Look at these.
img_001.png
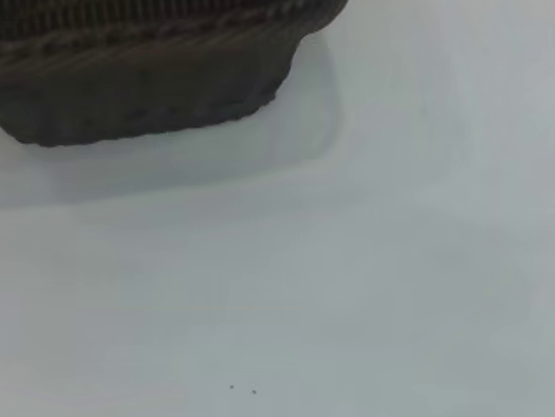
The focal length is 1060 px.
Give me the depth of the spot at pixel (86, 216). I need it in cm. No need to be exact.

50

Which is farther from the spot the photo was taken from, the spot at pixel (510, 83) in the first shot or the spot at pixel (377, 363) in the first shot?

spot at pixel (510, 83) in the first shot

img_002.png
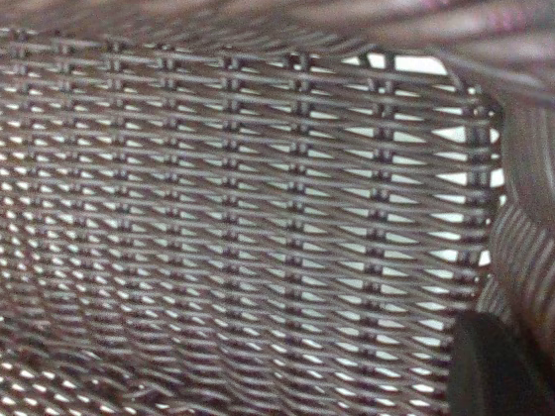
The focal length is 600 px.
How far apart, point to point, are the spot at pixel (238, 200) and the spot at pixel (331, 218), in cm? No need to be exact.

3

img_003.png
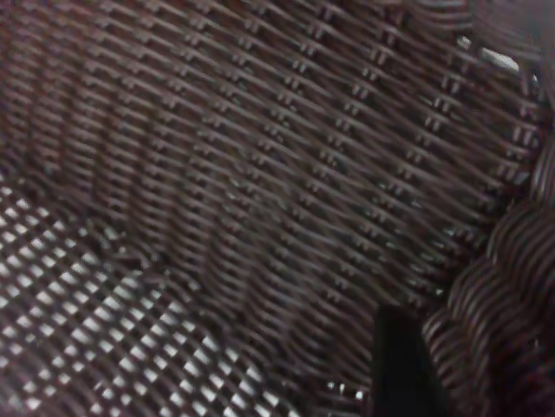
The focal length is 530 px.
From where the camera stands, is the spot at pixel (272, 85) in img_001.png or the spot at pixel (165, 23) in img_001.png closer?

spot at pixel (165, 23) in img_001.png

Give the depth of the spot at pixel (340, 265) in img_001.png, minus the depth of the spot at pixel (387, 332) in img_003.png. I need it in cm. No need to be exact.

38

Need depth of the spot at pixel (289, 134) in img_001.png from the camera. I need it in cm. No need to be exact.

53

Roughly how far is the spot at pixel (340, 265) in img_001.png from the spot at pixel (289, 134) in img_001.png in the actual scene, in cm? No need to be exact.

8

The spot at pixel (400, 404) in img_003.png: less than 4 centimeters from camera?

nope

